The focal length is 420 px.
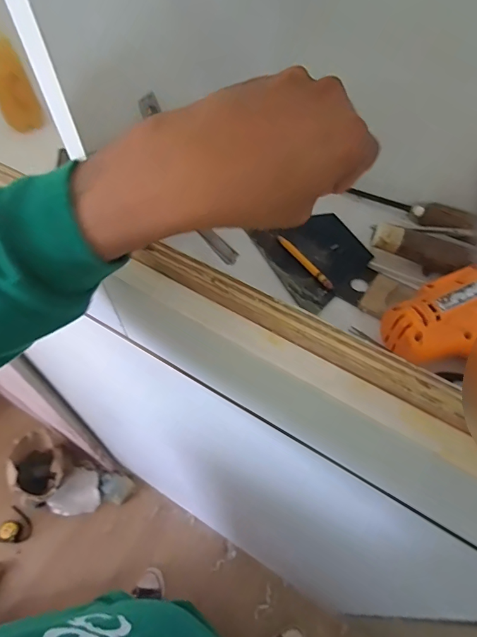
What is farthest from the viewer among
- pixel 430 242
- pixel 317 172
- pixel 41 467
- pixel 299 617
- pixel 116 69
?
pixel 41 467

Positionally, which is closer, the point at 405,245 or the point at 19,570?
the point at 405,245

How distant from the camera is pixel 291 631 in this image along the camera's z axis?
1.189m

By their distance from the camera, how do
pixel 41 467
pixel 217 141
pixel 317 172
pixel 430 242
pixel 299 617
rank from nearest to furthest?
pixel 217 141
pixel 317 172
pixel 430 242
pixel 299 617
pixel 41 467

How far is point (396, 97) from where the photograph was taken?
0.440 metres

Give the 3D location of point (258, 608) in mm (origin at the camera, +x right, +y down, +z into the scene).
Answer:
(61, 885, 1234)

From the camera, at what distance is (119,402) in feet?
4.265

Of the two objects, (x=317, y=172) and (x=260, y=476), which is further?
(x=260, y=476)

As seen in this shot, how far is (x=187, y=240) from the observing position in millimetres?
440

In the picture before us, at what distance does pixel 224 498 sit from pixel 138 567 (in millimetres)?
363

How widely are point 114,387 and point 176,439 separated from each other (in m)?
0.255

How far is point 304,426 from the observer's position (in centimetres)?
33.0

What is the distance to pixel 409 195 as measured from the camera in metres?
0.459

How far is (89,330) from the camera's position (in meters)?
1.205

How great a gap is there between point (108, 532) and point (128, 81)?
57.54 inches

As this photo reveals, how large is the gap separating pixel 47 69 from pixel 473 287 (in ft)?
1.091

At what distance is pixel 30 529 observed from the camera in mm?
1395

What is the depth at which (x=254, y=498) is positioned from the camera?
1.294 meters

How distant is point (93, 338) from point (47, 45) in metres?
1.063

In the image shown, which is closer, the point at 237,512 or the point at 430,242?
the point at 430,242

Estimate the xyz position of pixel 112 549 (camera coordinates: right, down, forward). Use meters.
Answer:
(-0.415, 0.766, 1.369)

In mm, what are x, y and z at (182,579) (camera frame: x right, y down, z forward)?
(-179, 841, 1316)

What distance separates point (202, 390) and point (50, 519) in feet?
2.289
